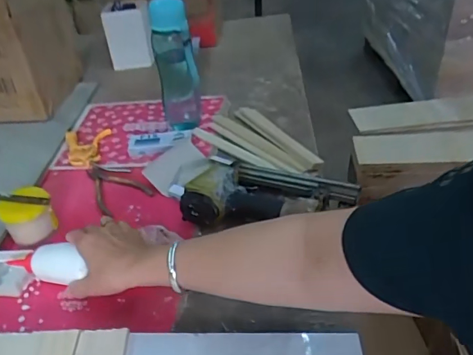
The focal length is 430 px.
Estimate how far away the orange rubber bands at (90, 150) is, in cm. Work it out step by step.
Endpoints: (65, 133), (111, 133)
True span: about 9.4 cm
Apparent span = 111 - 65 = 46 px
Depth = focal length * true span / apparent span = 430 * 9.4 / 46 = 87.9 cm
